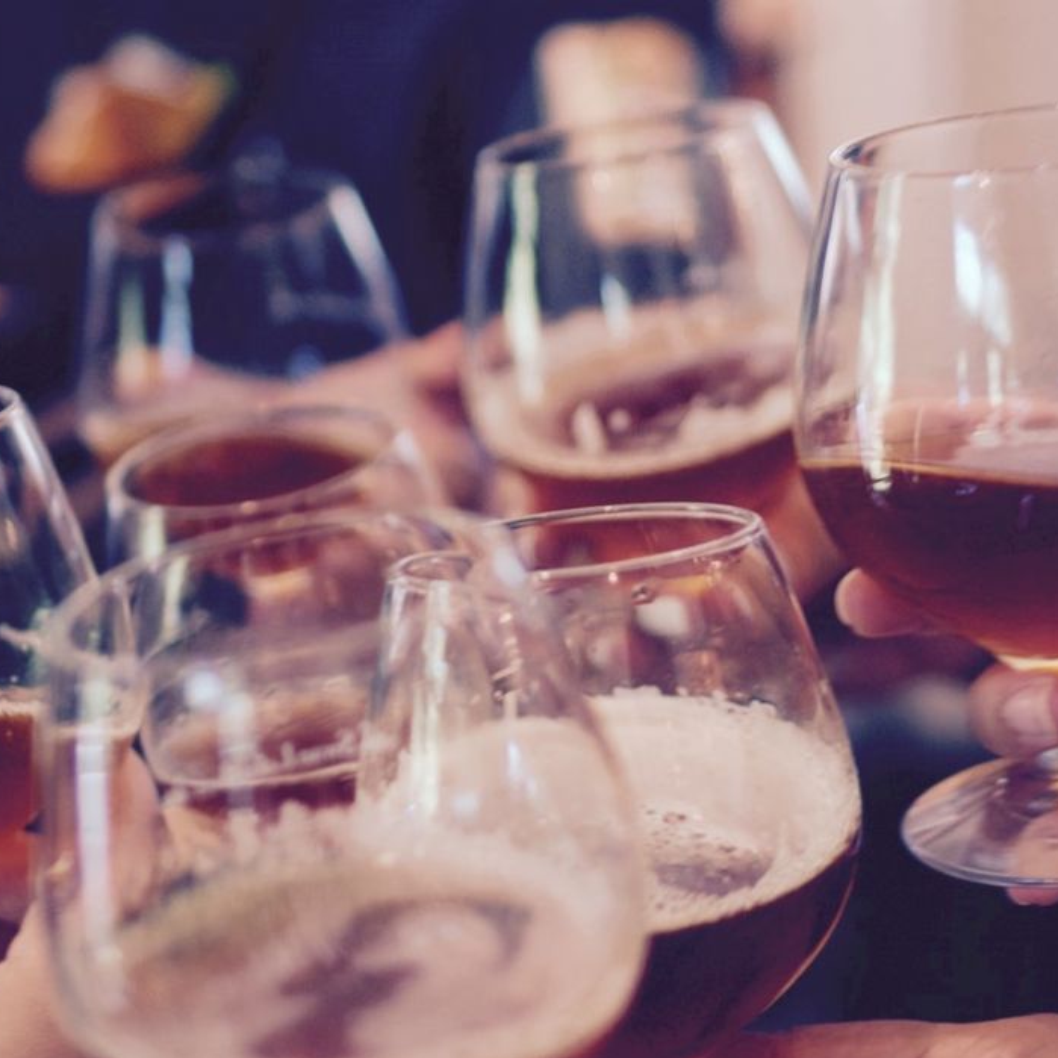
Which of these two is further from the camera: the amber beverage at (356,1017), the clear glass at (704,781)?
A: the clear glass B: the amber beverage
A

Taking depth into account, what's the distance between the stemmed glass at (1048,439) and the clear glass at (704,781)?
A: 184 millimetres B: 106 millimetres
B

